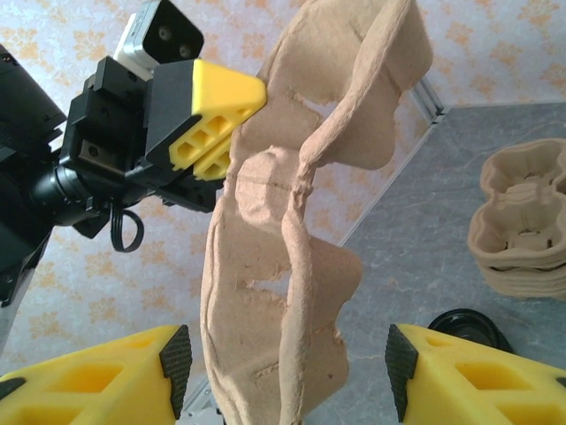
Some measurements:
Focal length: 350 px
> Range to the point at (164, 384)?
78 mm
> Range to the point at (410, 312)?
542 mm
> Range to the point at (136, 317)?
683 mm
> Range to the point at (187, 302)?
723 mm
